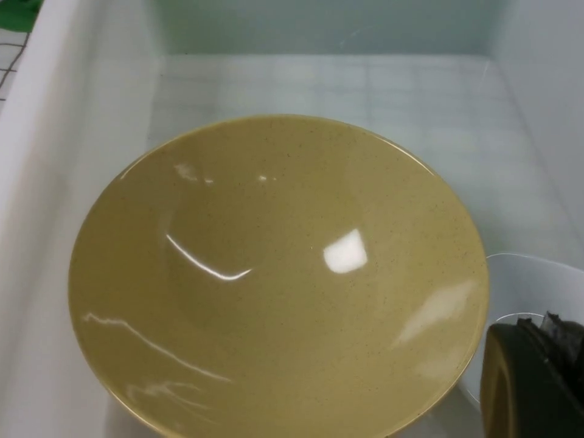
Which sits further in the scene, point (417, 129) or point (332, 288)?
point (417, 129)

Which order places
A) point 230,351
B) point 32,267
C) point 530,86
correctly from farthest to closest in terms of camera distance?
point 530,86 > point 230,351 > point 32,267

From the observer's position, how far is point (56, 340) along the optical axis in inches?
11.05

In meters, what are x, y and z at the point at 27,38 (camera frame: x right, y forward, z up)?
(-0.274, 0.593, 0.188)

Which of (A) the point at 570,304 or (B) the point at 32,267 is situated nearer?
(B) the point at 32,267

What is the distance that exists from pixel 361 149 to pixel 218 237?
0.114 meters

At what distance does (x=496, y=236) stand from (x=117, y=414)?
294 mm

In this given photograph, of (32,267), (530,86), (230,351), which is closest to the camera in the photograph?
(32,267)

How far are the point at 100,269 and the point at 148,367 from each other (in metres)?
0.060

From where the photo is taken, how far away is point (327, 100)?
1.699 ft

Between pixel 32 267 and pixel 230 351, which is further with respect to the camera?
pixel 230 351

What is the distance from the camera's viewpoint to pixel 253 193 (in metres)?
0.382

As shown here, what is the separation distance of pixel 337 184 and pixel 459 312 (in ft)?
0.426

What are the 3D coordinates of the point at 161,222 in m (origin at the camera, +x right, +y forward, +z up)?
(-0.082, 0.351, -0.003)

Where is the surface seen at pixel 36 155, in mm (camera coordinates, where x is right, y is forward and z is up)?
(-123, 276, 31)

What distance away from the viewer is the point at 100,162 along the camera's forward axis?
36.2 centimetres

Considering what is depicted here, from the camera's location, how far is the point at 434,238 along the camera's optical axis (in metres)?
0.334

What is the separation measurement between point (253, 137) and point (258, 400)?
0.174 meters

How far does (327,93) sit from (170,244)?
0.804 ft

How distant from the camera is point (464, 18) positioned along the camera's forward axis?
20.92 inches

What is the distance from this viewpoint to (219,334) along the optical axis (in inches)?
13.37

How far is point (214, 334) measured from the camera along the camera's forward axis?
0.339m

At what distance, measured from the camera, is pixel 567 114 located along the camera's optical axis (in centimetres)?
43.4
